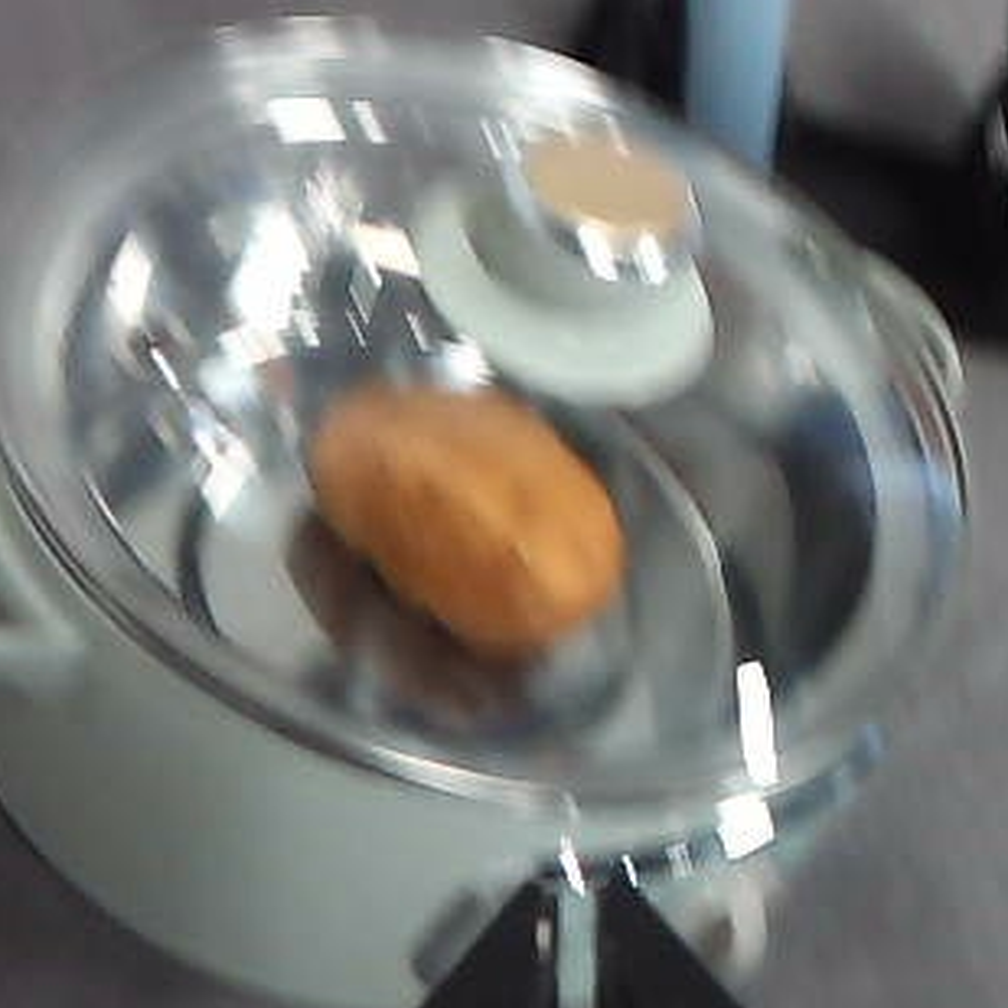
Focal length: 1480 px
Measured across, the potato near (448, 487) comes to 6.2 centimetres.
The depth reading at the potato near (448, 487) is 38.2 centimetres.
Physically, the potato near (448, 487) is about 8.9 centimetres in length.
